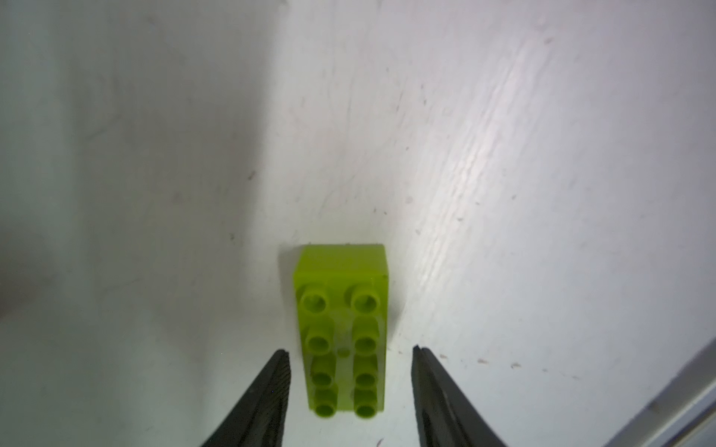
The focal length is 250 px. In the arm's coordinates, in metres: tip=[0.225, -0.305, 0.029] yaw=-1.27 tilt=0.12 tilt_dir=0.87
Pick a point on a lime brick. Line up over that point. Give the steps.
Lime brick: at (342, 332)
Where the gripper would land: (354, 362)
Offset right in the picture ~ -0.004 m
Offset up in the picture ~ 0.015 m
Picture right, in the arm's axes = (cos(yaw), sin(yaw)) = (cos(-1.27), sin(-1.27)) = (0.296, -0.955)
Picture up, in the arm's axes = (-sin(yaw), cos(yaw)) = (0.955, 0.296)
Move = offset right * picture right + offset up * picture up = -0.004 * (0.296, -0.955) + 0.015 * (0.955, 0.296) = (0.013, 0.008) m
Goal = tip + move = (0.225, -0.305) + (0.013, 0.008) = (0.238, -0.297) m
Distance to move = sqrt(0.013**2 + 0.008**2) = 0.015 m
Lined up before the move (within 0.02 m)? 0.015 < 0.02, so yes
